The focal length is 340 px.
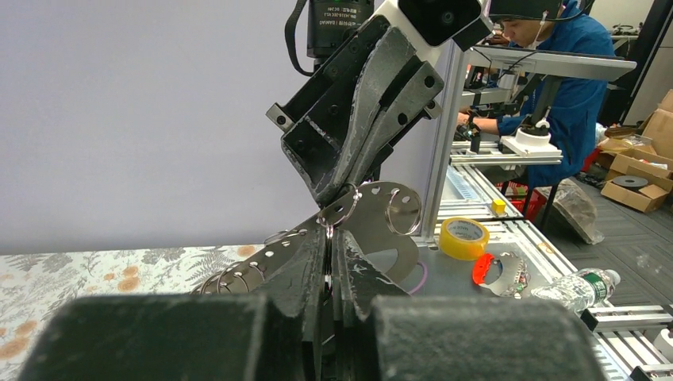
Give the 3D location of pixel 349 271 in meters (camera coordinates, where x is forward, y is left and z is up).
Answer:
(0.093, -0.003, -0.021)

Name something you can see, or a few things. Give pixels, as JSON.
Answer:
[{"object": "keyring", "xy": [341, 208]}]

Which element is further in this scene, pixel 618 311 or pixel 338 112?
pixel 618 311

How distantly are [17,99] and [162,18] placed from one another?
12.20 inches

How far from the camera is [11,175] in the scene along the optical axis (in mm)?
677

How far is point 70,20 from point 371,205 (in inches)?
26.69

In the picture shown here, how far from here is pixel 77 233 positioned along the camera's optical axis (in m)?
0.76

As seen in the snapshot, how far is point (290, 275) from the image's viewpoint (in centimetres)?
9.1

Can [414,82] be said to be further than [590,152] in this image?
No

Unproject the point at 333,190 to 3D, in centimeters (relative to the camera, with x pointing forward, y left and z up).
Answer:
(15.2, 0.2, 0.2)

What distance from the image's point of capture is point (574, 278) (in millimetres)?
628

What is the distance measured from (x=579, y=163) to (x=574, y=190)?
2.664ft

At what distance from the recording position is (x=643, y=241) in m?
2.15

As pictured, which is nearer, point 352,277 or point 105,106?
point 352,277

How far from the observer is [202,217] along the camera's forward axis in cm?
76.7

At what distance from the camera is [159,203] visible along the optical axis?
2.429 feet

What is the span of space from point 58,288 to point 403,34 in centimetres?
79.5

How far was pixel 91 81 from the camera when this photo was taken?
0.61 metres
